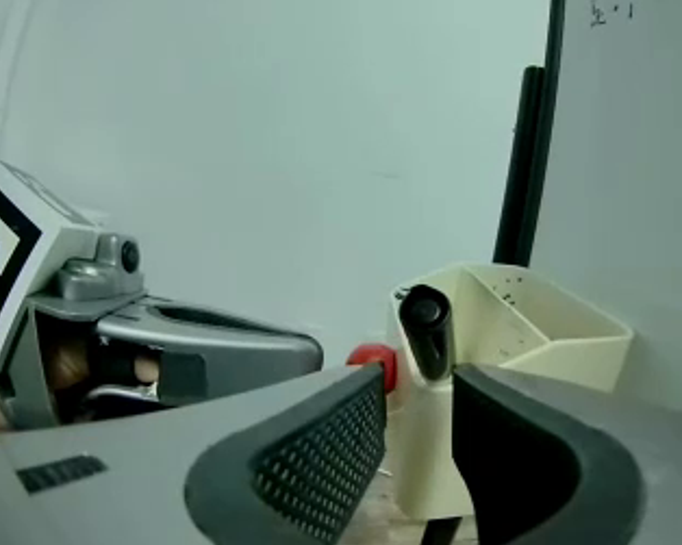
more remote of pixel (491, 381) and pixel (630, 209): pixel (630, 209)
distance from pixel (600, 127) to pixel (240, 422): 22.6 cm
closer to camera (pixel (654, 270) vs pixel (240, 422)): pixel (240, 422)
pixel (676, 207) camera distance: 10.0 cm
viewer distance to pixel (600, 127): 14.6 cm
